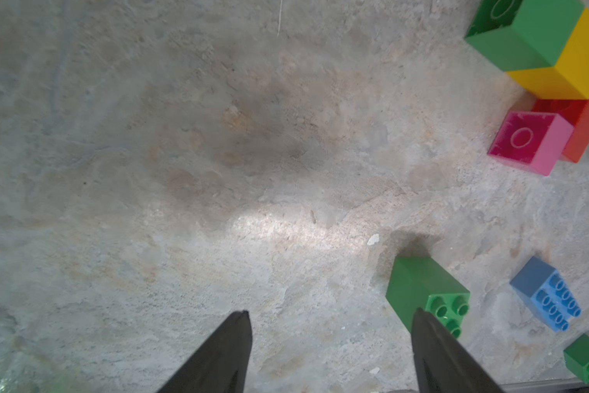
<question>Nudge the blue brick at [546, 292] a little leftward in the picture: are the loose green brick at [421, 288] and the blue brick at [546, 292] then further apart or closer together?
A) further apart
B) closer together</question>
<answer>B</answer>
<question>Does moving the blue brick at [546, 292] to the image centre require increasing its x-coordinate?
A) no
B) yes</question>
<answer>A</answer>
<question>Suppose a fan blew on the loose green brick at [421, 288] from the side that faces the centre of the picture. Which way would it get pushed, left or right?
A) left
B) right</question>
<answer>B</answer>
